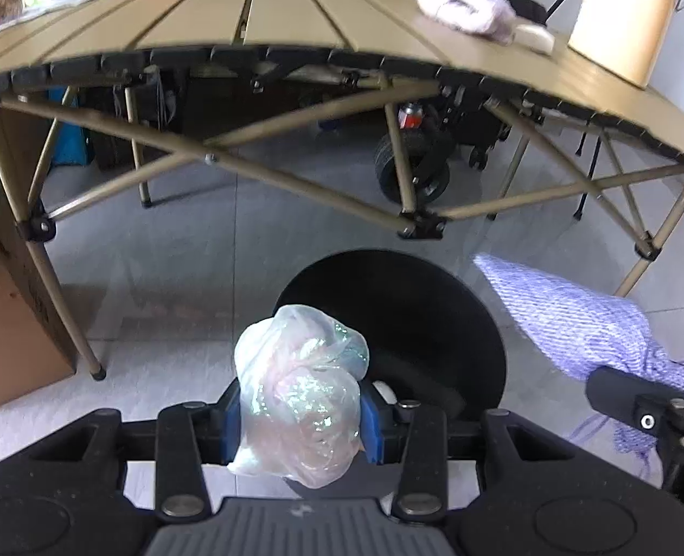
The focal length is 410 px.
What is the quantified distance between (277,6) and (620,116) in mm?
273

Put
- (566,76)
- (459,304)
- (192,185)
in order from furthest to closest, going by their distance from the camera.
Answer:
1. (192,185)
2. (459,304)
3. (566,76)

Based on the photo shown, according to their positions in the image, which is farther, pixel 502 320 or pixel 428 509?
pixel 502 320

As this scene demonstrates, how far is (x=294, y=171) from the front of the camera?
979mm

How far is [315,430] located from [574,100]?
0.257 meters

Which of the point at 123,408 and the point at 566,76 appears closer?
the point at 566,76

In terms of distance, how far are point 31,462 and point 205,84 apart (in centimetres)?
140.8

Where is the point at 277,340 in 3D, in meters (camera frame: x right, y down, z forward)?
(-0.020, 0.019, 0.122)

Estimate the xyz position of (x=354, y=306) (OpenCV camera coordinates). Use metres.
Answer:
(0.015, 0.033, 0.469)

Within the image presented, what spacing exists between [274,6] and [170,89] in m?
0.533

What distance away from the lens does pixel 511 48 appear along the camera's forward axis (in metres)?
0.304

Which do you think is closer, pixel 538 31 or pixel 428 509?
pixel 428 509

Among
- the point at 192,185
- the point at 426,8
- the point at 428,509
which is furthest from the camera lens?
the point at 192,185

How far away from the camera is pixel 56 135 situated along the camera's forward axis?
0.365 m

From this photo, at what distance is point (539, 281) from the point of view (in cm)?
17.1

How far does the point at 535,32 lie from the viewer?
34.0cm

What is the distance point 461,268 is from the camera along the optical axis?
835mm

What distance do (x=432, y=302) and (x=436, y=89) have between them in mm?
230

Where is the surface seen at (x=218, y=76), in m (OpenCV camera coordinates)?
(-0.245, -0.418, 0.736)

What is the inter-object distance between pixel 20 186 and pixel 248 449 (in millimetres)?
354

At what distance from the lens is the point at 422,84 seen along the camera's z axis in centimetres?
29.2

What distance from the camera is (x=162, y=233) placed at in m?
0.765

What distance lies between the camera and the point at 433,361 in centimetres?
47.4
